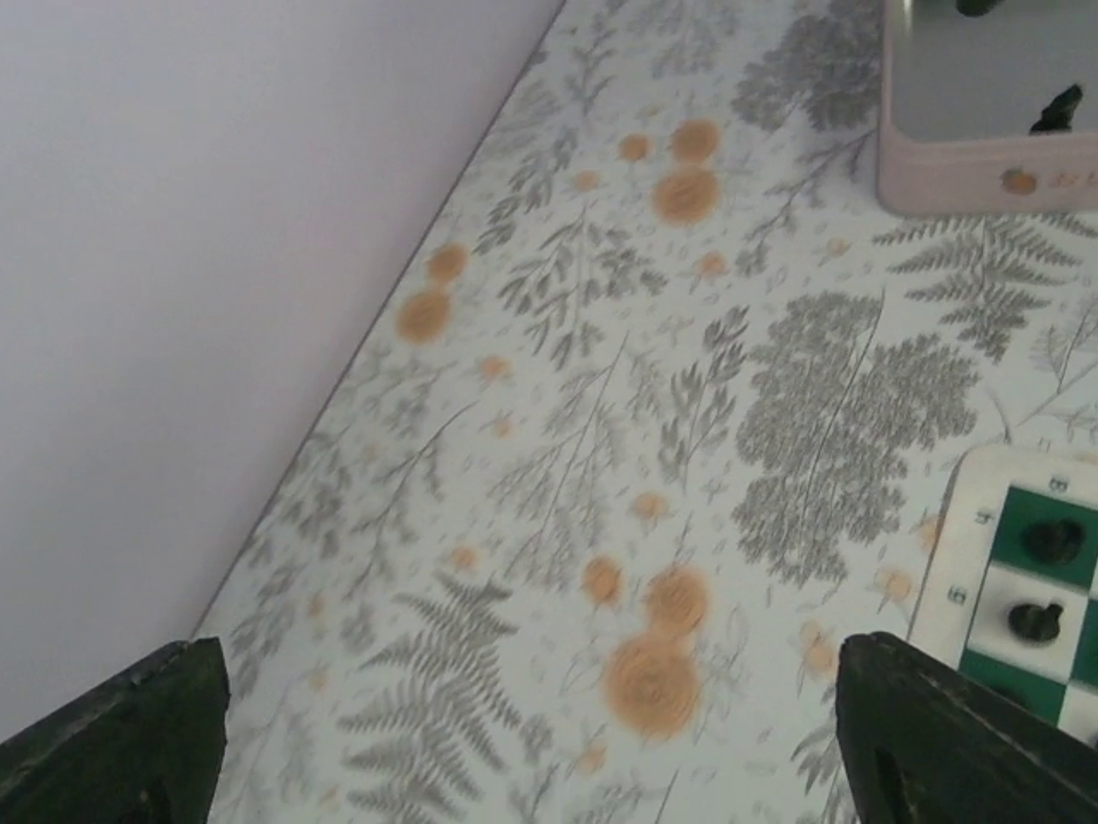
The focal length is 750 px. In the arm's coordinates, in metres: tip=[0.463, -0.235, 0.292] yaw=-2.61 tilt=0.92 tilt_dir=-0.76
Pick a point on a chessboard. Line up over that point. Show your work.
Chessboard: pixel (1079, 591)
Going straight down, the gripper lands at: (750, 729)
Offset right in the image: about 0.140 m
Offset up in the image: about 0.049 m
Image right, in the arm's axes = (cos(yaw), sin(yaw)) = (cos(-2.61), sin(-2.61)) = (-0.862, -0.507)
Image up, in the arm's axes = (-sin(yaw), cos(yaw)) = (0.507, -0.862)
Move = offset right * image right + offset up * image up = 0.140 * (-0.862, -0.507) + 0.049 * (0.507, -0.862) = (-0.096, -0.113) m
New position = tip + move = (0.463, -0.235) + (-0.096, -0.113) = (0.367, -0.348) m
Distance to move = sqrt((-0.096)^2 + (-0.113)^2) = 0.148 m
Lined up before moving (within 0.02 m)? 0.148 >= 0.02, so no
